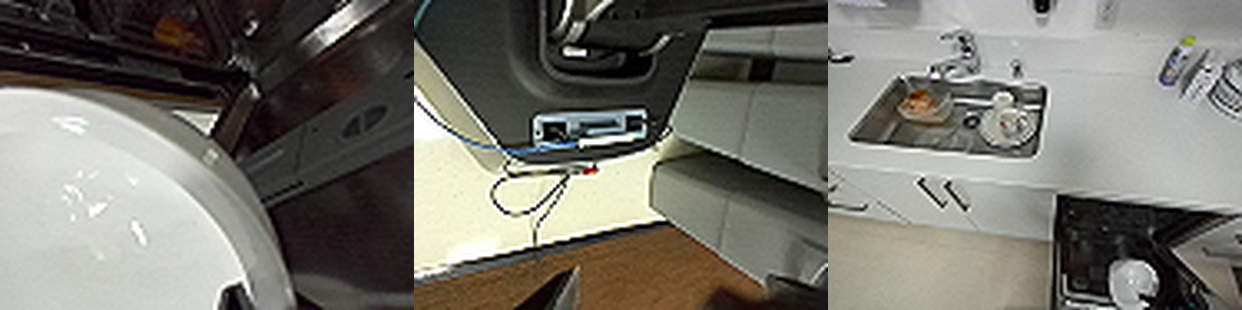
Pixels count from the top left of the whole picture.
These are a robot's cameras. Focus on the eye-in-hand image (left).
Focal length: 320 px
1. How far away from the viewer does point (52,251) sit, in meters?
Point (52,251) sits 0.172 meters from the camera.
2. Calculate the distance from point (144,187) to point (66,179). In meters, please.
Point (144,187) and point (66,179) sit about 0.040 meters from each other.
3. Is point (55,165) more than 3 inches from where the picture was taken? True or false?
true
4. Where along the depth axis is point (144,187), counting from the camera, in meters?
Looking through the camera, point (144,187) is about 0.149 meters away.
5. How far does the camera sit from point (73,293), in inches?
In this image, the depth of point (73,293) is roughly 6.8 inches.
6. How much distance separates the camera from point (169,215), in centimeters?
The depth of point (169,215) is 14.9 centimeters.
